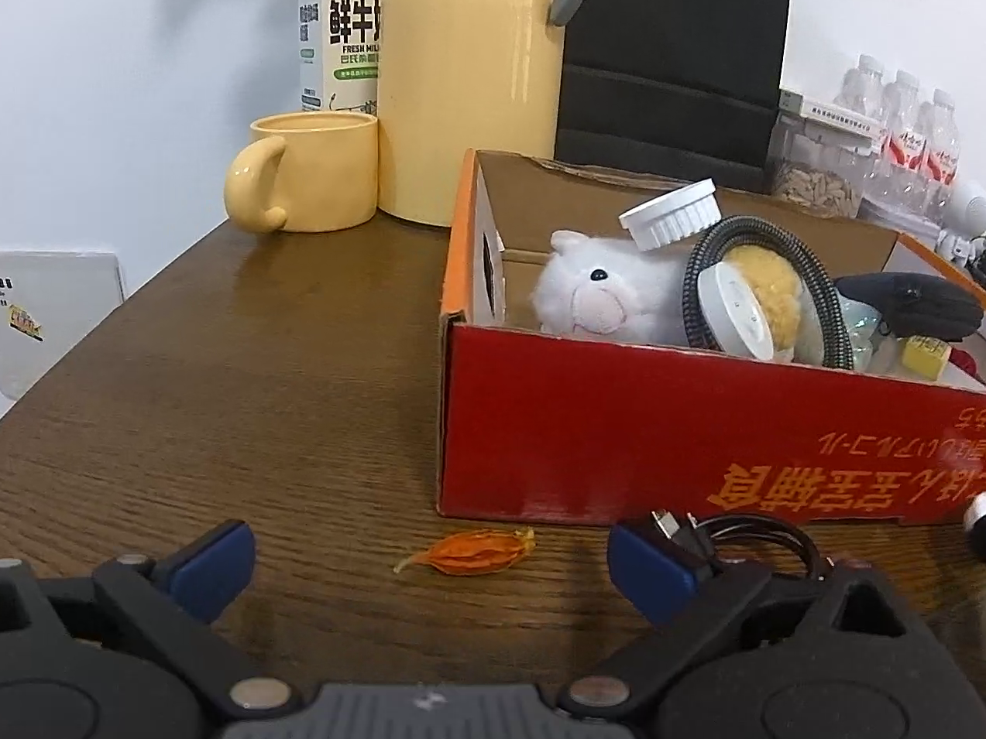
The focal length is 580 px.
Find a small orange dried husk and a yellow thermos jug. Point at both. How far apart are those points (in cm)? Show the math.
Small orange dried husk: pixel (467, 551), depth ≈ 16.1 cm
Yellow thermos jug: pixel (474, 59), depth ≈ 34.4 cm
Gap across the image ≈ 26.5 cm
Depth gap = 34.4 − 16.1 = 18.3 cm
Distance = √(gap across the image² + depth gap²) = √(26.5² + 18.3²) = 32.2 cm
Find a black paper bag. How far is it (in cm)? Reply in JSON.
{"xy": [675, 19], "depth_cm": 41.5}
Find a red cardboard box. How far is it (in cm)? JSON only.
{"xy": [668, 431], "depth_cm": 15.1}
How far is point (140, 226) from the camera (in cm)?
73.4
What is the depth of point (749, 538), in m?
0.17
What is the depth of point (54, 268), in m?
0.79
